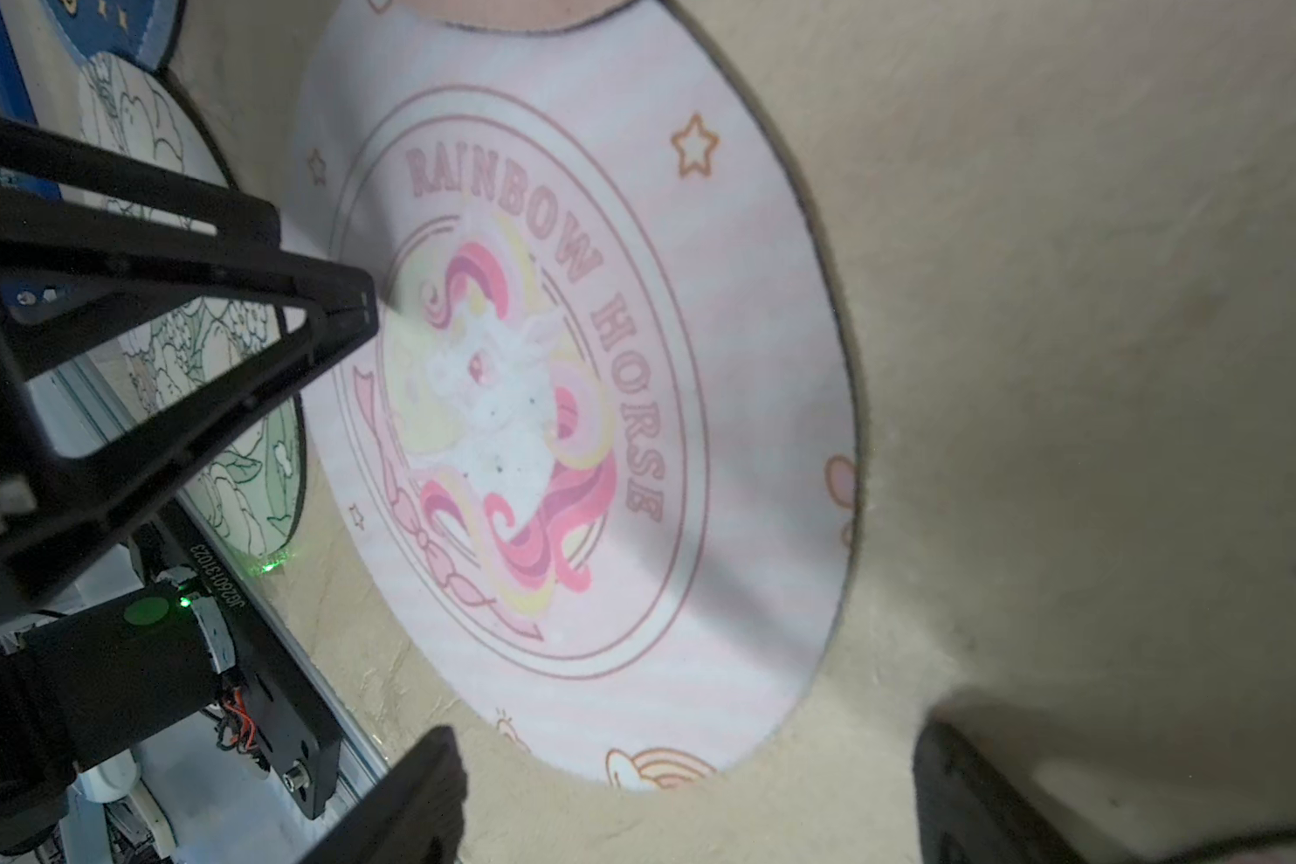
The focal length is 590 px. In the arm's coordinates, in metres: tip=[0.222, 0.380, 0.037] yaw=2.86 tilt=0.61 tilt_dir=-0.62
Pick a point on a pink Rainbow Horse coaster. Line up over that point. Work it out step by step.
Pink Rainbow Horse coaster: pixel (587, 386)
Going straight down, the gripper lands at: (762, 682)
Gap right in the picture: about -0.042 m
Gap up in the picture: about 0.050 m
Picture right, in the arm's axes = (cos(yaw), sin(yaw)) = (cos(2.86), sin(2.86)) = (-0.961, 0.278)
Picture up, in the arm's axes = (-sin(yaw), cos(yaw)) = (-0.278, -0.961)
Move = gap right * picture right + gap up * picture up = -0.042 * (-0.961, 0.278) + 0.050 * (-0.278, -0.961) = (0.026, -0.060) m
Goal = tip + move = (0.222, 0.380) + (0.026, -0.060) = (0.248, 0.320) m
Distance to move = sqrt(0.026^2 + (-0.060)^2) = 0.065 m
Lined up before the move (within 0.02 m)? 0.065 >= 0.02, so no
